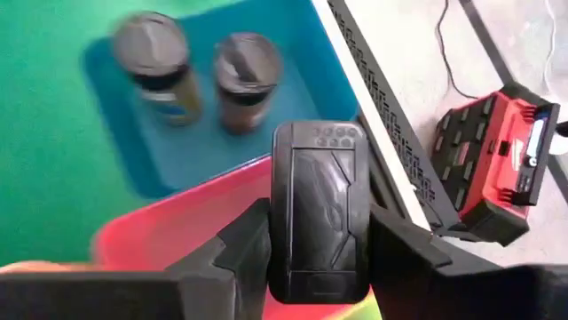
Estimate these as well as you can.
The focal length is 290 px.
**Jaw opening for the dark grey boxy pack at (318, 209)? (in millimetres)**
30mm

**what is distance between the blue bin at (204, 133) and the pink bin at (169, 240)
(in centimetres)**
10cm

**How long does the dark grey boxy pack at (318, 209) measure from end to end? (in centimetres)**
5cm

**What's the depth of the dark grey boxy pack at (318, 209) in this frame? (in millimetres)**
86mm

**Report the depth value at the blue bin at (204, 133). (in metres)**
0.28m

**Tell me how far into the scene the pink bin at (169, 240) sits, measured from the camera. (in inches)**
10in

